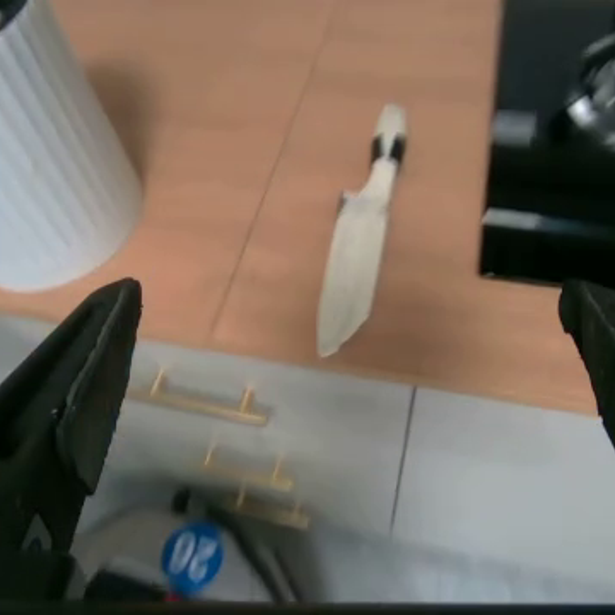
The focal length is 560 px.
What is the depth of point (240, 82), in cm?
53.2
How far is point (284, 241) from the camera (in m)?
0.43
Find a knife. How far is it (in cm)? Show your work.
Pixel: (359, 257)
Endpoints: (335, 226), (385, 236)
Size in the image = sqrt((385 - 335)^2 + (236 - 226)^2) = 51 px
Actual size ≈ 3.9 cm
Distance = focal length * actual size / size in the image = 560 * 3.9 / 51 = 42.8 cm
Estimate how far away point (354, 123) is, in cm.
49.0
